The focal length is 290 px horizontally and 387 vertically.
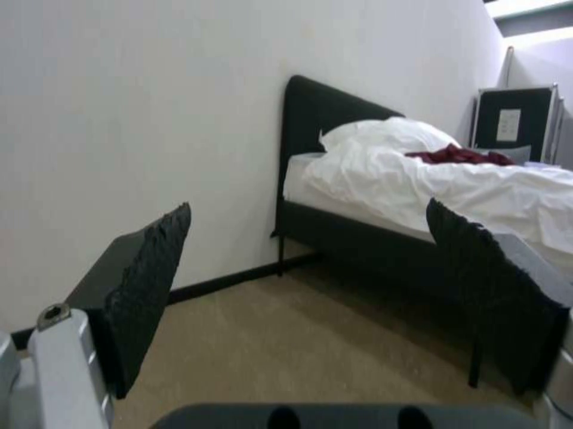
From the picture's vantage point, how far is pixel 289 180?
1557 mm

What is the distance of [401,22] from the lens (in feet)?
7.296

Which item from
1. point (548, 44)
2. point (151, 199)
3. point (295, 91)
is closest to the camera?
point (151, 199)

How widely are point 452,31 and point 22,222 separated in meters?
3.495

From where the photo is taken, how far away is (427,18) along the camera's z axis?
2512 millimetres

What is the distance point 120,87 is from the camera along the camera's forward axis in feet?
3.320

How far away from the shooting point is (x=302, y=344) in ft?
3.537

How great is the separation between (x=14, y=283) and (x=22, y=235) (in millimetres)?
114

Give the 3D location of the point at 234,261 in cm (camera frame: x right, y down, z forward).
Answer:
(-26.4, 17.3, 145.8)

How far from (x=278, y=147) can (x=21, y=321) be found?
114.3cm

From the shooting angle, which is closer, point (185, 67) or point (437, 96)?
point (185, 67)

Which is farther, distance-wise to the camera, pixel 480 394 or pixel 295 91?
pixel 295 91

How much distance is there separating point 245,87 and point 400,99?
5.049 ft

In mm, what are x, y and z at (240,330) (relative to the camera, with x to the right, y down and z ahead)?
(-181, 336, 1122)

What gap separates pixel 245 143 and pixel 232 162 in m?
0.098

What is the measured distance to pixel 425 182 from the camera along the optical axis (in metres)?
1.040

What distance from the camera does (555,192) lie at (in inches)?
31.38

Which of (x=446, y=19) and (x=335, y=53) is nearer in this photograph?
(x=335, y=53)

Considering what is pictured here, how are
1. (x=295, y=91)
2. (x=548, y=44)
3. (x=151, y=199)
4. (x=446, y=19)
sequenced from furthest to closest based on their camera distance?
(x=548, y=44), (x=446, y=19), (x=295, y=91), (x=151, y=199)

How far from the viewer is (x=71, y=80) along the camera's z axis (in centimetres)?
91.4

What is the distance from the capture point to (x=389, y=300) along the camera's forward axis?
145.0 centimetres

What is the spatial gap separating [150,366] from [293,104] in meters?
1.110

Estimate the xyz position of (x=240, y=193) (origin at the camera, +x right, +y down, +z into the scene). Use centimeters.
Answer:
(-23.0, -8.0, 143.3)
